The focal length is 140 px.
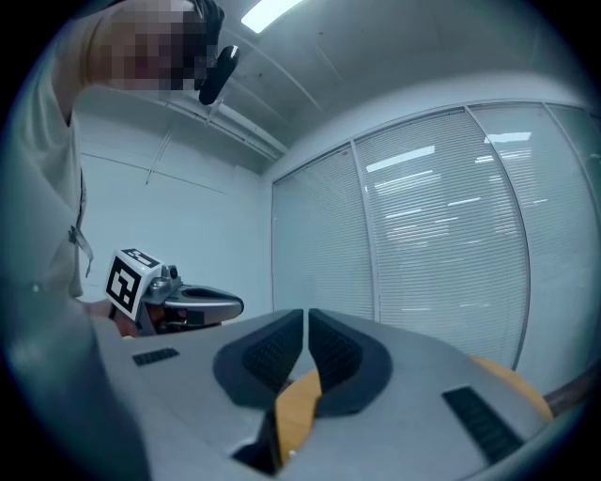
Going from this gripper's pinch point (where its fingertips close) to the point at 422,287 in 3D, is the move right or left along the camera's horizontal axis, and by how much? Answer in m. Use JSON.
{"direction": "right", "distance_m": 0.755}

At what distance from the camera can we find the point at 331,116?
4.285 ft

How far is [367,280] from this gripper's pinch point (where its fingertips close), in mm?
994

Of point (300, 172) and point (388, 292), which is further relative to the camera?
point (300, 172)

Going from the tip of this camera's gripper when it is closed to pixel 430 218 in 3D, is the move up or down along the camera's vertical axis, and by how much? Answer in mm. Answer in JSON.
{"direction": "up", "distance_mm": 187}

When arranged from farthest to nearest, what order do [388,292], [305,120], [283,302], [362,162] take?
[305,120] > [283,302] > [362,162] > [388,292]

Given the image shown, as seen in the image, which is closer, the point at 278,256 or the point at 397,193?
the point at 397,193

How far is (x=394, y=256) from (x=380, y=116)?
1260mm

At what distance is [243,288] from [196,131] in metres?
2.022

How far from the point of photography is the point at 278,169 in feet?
5.713

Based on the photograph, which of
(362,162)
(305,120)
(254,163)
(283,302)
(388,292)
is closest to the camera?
(388,292)

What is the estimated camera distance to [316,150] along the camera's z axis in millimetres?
1374

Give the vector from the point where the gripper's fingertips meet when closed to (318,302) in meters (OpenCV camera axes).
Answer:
(0.150, 0.494, 1.049)

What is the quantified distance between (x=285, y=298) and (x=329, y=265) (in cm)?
60.1

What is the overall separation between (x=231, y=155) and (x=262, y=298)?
1907mm

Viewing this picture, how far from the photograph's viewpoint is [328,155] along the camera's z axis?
50.76 inches

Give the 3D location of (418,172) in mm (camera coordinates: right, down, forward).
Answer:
(814, -470, 776)

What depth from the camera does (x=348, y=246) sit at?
1.067m

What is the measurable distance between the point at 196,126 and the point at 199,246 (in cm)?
152.5

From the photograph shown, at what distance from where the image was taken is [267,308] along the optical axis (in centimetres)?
153.1

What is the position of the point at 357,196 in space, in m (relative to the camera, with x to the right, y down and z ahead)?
(0.442, -0.341, 1.070)

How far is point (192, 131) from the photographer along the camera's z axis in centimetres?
120.9

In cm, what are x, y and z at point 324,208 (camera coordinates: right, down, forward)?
(20.0, -28.1, 124.7)

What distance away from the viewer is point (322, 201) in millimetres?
1268

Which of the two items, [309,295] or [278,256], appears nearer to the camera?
[309,295]

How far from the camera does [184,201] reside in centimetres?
115.6

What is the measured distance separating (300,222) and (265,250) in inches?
22.91
